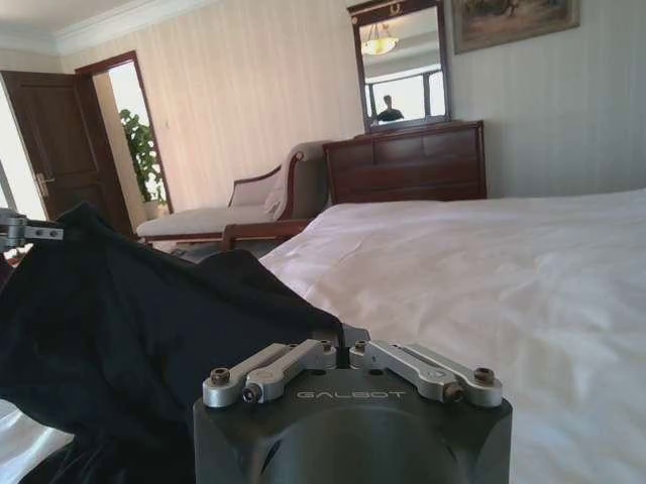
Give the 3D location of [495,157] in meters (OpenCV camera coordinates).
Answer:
(1.364, -0.674, 3.035)

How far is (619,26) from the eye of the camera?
2.540 m

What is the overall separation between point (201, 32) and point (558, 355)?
4080mm

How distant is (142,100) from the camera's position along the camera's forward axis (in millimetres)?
4155

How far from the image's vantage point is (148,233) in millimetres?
3659

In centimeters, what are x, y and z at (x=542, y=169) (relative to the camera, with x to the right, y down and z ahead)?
(167.6, -56.2, 293.3)

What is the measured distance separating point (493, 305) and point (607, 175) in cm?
291.1

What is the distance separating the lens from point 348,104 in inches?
131.65

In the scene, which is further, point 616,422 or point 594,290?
point 594,290

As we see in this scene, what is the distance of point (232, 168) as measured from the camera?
395.7 centimetres

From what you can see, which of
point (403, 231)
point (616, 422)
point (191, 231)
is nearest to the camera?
point (616, 422)

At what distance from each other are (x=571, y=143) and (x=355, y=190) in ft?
5.193

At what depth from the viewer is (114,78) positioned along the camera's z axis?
4.389 m

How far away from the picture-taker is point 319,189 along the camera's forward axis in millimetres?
3301

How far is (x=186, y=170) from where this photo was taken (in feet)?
13.708

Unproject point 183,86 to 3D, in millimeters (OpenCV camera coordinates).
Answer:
(-1341, -1579, 3898)

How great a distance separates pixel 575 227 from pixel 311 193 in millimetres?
2477

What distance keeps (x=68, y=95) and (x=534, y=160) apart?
458.9 cm

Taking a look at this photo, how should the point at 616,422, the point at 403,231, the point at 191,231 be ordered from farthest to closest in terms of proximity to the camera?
the point at 191,231 → the point at 403,231 → the point at 616,422

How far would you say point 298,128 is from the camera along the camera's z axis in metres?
3.581

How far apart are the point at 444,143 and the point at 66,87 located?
156.80 inches

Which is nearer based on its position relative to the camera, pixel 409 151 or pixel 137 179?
pixel 409 151

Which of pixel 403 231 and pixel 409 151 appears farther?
pixel 409 151
